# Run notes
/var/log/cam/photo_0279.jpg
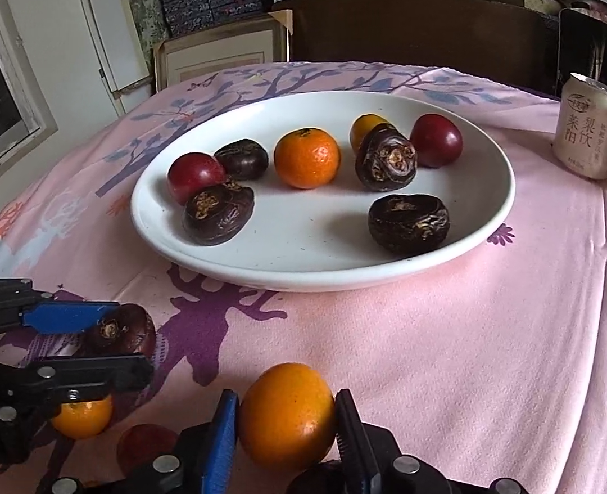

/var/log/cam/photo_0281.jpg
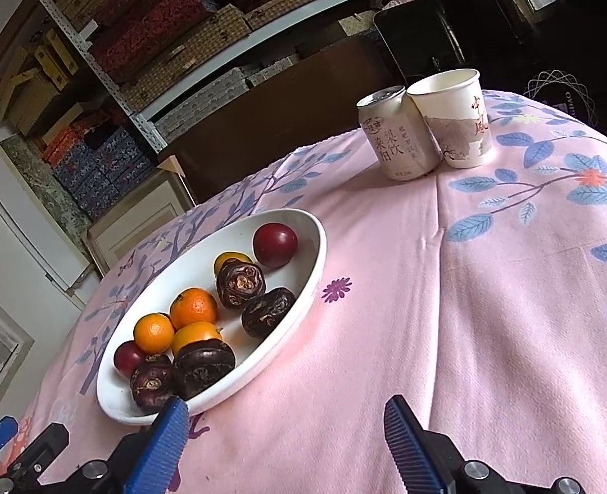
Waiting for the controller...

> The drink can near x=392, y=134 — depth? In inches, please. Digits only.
12.5
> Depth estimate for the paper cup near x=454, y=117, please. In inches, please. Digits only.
10.7
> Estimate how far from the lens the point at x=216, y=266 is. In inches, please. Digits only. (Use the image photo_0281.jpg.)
12.3
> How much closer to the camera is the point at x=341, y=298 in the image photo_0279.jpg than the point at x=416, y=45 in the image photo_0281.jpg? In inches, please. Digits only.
30.4
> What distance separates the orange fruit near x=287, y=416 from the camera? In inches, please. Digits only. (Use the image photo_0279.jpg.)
3.8
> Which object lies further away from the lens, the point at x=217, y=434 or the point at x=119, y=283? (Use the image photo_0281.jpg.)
point at x=119, y=283
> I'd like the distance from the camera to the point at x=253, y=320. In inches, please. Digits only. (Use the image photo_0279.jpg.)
6.6
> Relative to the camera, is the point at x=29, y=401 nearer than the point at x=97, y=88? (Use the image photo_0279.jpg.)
yes
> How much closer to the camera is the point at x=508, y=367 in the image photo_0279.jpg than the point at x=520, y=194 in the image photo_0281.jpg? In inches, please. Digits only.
3.9
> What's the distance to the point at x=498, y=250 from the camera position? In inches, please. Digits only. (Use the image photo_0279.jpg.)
7.2
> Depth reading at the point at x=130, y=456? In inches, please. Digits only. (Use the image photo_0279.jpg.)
3.9
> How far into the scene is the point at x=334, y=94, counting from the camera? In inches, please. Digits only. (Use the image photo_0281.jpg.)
41.9
